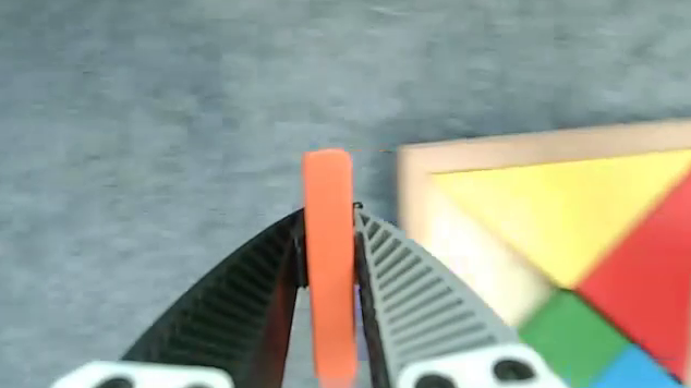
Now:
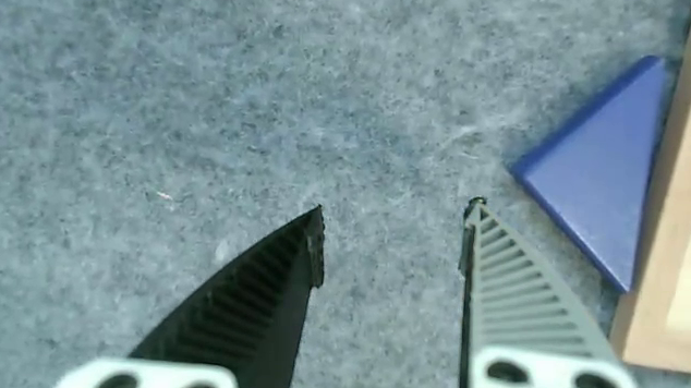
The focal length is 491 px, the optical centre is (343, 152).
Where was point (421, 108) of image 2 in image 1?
hidden
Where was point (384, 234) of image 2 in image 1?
hidden
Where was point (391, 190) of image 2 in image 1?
hidden
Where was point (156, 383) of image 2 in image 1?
on the gripper
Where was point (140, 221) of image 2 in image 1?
out of view
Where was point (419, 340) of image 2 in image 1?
out of view
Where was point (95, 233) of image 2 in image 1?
out of view
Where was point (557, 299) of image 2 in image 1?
on the gripper
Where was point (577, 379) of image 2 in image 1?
on the gripper
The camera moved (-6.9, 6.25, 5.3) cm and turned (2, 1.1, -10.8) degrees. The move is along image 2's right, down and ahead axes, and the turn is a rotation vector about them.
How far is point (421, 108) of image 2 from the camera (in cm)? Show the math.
In image 1: hidden, so can't triangulate
Estimated depth ≈ 13.8 cm
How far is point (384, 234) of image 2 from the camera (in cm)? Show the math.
In image 1: hidden, so can't triangulate
Estimated depth ≈ 14.5 cm
